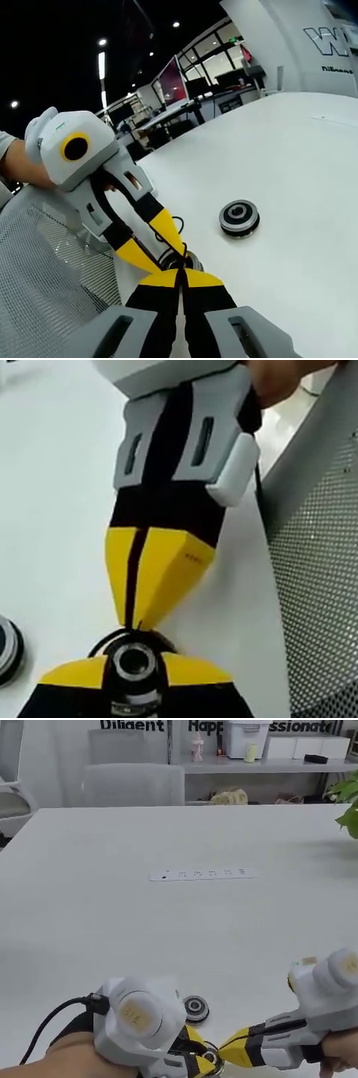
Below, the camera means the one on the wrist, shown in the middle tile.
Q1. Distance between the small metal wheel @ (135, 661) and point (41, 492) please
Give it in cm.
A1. About 18.7 centimetres.

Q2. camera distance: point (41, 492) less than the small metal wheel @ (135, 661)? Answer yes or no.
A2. No.

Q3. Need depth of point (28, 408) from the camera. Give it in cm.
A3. About 42.6 centimetres.

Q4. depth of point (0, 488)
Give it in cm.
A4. About 24.7 centimetres.

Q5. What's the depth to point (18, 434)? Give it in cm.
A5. About 34.1 centimetres.

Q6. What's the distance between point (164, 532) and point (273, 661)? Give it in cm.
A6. About 9.6 centimetres.

